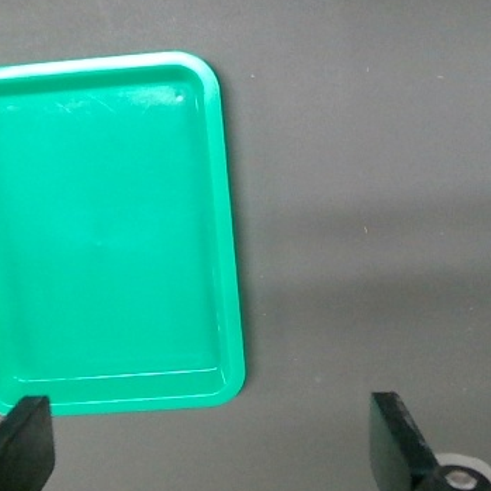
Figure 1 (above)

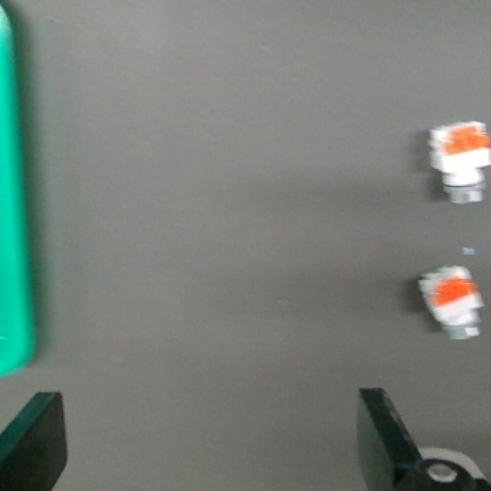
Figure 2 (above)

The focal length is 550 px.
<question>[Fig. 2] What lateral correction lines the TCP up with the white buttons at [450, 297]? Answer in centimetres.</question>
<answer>right by 18.5 centimetres</answer>
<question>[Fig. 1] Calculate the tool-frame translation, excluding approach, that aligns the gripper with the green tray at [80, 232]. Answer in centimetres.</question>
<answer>left by 15.0 centimetres and up by 2.2 centimetres</answer>
